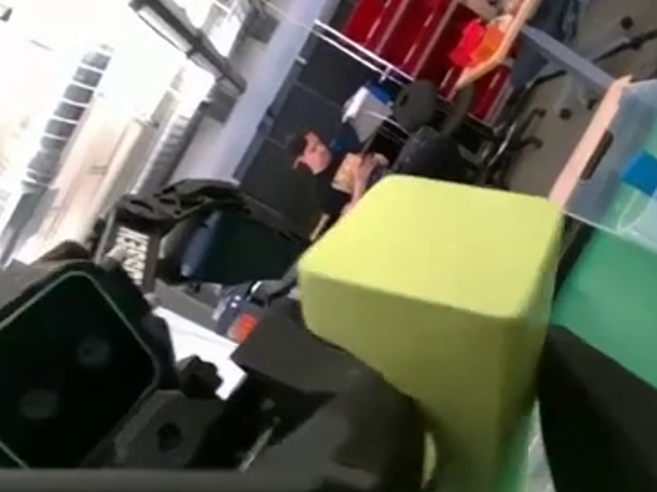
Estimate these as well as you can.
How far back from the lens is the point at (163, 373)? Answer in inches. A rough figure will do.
7 in
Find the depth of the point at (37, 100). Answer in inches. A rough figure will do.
148 in
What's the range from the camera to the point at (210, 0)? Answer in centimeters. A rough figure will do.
417 cm
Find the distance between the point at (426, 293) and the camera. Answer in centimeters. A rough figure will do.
7 cm
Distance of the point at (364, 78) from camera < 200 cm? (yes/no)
no
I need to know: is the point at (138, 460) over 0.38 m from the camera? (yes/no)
no
